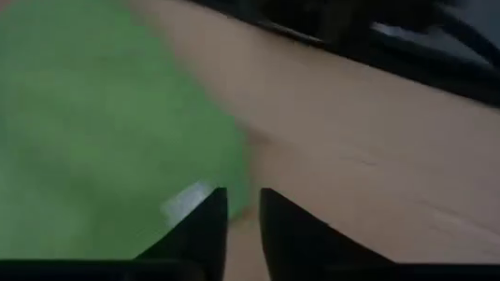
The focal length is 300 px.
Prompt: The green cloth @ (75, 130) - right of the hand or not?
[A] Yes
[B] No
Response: B

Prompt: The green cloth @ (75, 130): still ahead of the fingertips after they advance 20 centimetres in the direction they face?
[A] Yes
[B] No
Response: B

